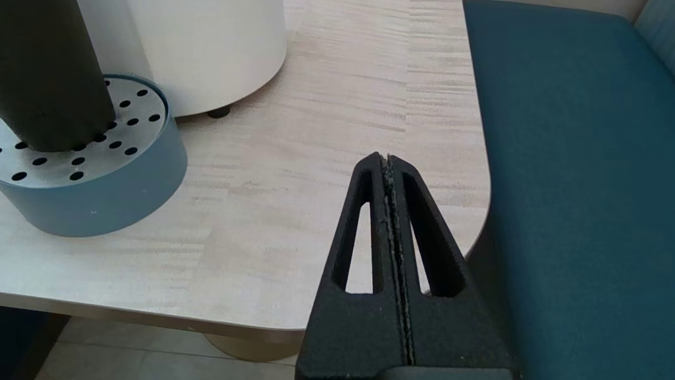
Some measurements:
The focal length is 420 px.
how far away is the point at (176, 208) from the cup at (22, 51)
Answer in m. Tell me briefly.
From the cup at (22, 51) to the point at (176, 208) it is 0.127 m.
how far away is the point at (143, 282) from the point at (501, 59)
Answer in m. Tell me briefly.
From the point at (501, 59) to the point at (143, 282) it is 0.929 m.
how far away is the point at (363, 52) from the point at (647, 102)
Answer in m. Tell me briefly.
From the point at (647, 102) to the point at (363, 52) it is 0.729 m.
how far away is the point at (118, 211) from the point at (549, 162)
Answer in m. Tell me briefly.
From the point at (549, 162) to the point at (118, 211) it is 0.701 m.
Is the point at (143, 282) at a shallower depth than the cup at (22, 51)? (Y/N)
N
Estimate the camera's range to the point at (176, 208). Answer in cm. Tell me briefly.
In camera coordinates, the point at (176, 208) has a depth of 29.7 cm.
